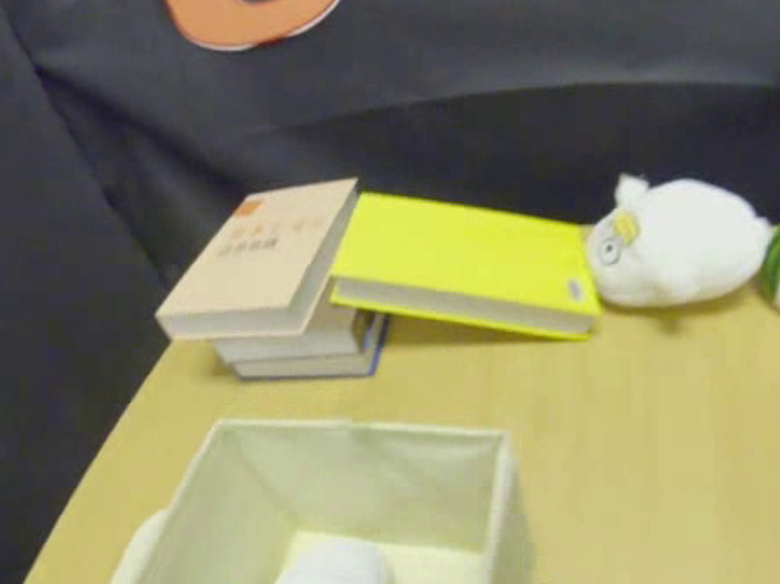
Q: Guess the length of the yellow-covered notebook.
A: 124 millimeters
B: 260 millimeters
A: B
Q: Would you say the storage box or the white plush toy at (678, 242) is farther from the camera?
A: the storage box
B: the white plush toy
A: B
Q: For this image, determine the depth of the yellow-covered notebook.
A: 269 millimeters
B: 1074 millimeters
C: 537 millimeters
D: 135 millimeters
A: C
Q: How far from the yellow-covered notebook at (438, 259) is the white plush toy at (678, 242)?
A: 82 millimeters
B: 48 millimeters
C: 239 millimeters
D: 140 millimeters
A: C
